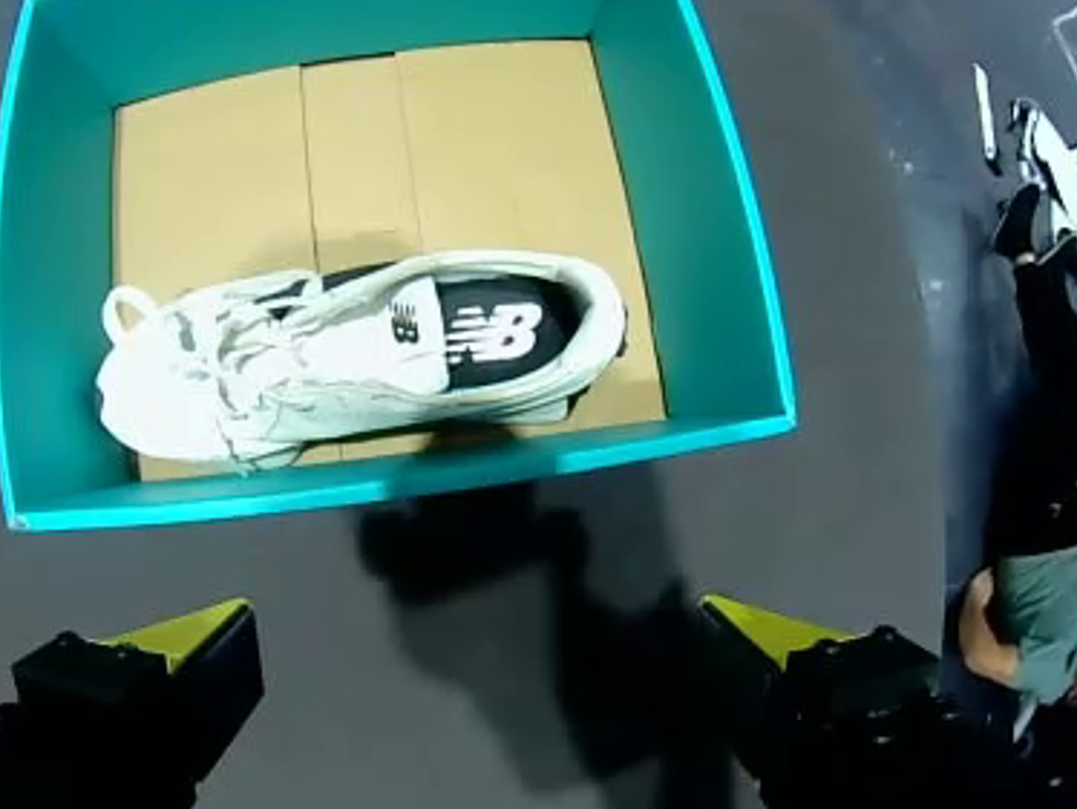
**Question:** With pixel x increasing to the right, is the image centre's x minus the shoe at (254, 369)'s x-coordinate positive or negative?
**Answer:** Positive

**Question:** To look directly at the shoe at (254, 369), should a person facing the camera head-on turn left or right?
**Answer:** Right

